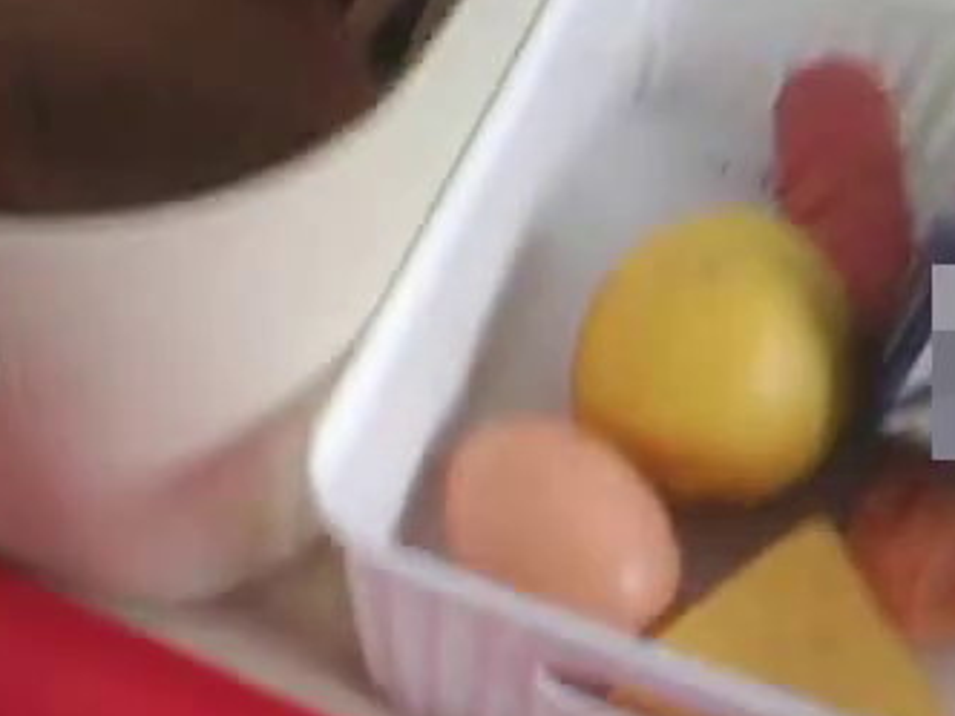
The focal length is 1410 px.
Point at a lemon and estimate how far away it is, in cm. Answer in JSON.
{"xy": [711, 363], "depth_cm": 27.1}
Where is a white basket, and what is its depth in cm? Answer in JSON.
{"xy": [628, 119], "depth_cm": 36.7}
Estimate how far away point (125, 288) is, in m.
0.19
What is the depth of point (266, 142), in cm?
25.5
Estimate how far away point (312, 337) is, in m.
0.22
